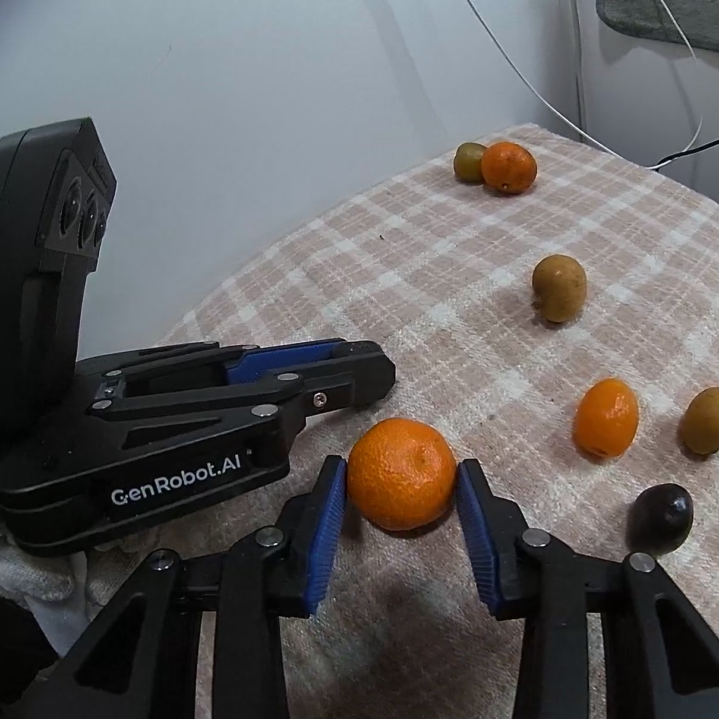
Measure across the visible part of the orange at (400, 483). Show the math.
True span: about 3.8 cm
Edge pixels: (394, 533), (408, 419)
Apparent span = sqrt((408 - 394)^2 + (533 - 419)^2) = 115 px
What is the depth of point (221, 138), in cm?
18.8
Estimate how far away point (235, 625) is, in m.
0.050
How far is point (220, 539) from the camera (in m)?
0.133
